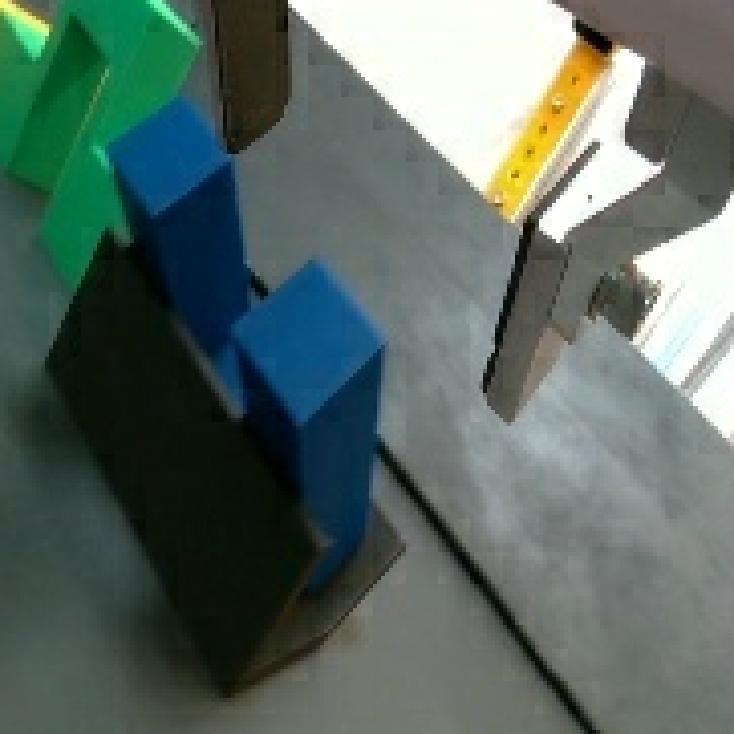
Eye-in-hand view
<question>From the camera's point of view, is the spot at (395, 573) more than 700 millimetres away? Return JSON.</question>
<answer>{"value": false}</answer>
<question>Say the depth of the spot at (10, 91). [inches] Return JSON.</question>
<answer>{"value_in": 12.4}</answer>
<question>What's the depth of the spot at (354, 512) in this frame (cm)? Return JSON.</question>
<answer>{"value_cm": 22.6}</answer>
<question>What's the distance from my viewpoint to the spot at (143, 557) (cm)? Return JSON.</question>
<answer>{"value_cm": 20.3}</answer>
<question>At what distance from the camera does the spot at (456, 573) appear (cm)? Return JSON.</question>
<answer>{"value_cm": 38.4}</answer>
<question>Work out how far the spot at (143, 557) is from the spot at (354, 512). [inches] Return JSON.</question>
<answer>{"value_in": 2.9}</answer>
